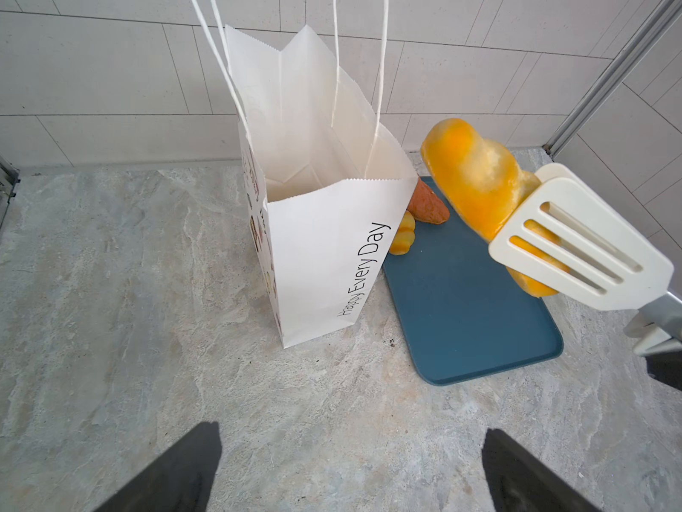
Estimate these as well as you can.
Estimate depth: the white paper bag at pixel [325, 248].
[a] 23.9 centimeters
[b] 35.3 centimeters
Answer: [a] 23.9 centimeters
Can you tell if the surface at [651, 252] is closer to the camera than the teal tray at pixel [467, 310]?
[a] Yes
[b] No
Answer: [a] Yes
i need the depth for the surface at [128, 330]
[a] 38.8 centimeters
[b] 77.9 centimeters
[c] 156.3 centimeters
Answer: [a] 38.8 centimeters
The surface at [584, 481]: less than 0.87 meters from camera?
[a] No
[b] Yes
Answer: [b] Yes
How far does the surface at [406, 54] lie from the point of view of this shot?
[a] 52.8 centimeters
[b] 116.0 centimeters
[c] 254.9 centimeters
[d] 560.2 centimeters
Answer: [a] 52.8 centimeters
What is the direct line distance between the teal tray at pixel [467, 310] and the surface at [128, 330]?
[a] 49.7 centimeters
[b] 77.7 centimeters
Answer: [a] 49.7 centimeters
